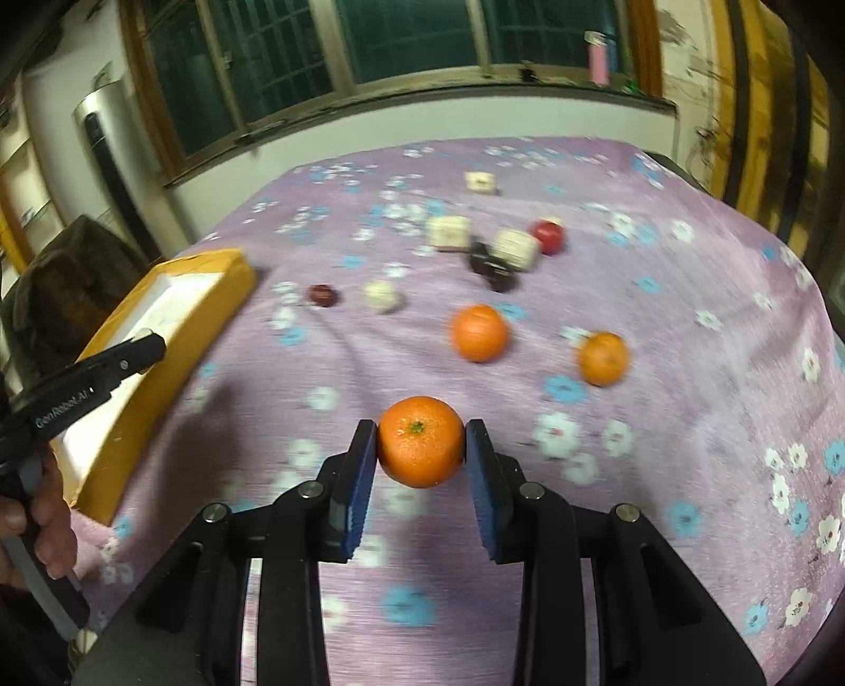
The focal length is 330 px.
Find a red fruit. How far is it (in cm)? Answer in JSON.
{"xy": [550, 234], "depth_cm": 23.5}
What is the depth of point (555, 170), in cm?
36.2
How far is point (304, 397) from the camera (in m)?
0.19
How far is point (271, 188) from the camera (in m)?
0.58
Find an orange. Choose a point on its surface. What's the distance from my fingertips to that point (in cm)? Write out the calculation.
Where the fingertips would meet: at (421, 437), depth ≈ 12.9 cm
Orange: at (421, 432), depth ≈ 10.3 cm
Ahead = object depth − fingertip depth = 10.3 − 12.9 = -2.6 cm
Right of the fingertips ≈ 0.0 cm
Down from the fingertips ≈ -0.9 cm
Distance = √(ahead² + right² + down²) = √((-2.6)² + 0.0² + (-0.9)²) = 2.8 cm
